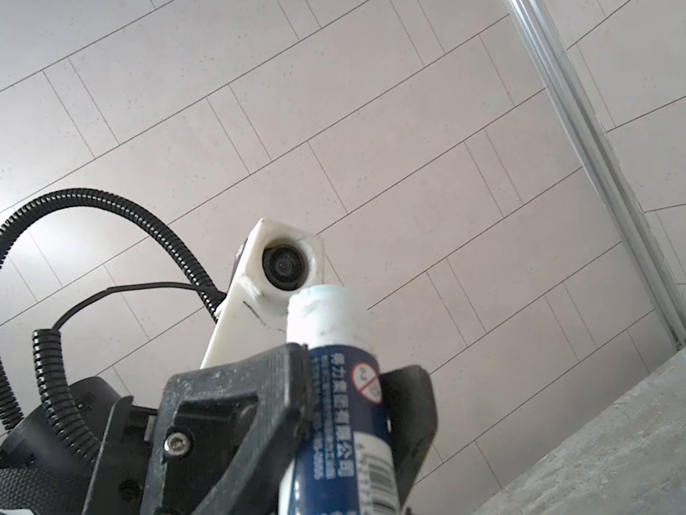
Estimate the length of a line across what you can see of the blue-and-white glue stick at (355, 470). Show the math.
True span: about 2.2 cm
Endpoints: (287, 471), (394, 470)
Span in the image = sqrt((394 - 287)^2 + (471 - 470)^2) = 107 px
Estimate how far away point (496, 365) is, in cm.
71.2
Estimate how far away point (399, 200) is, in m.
0.691
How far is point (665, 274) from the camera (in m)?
0.717
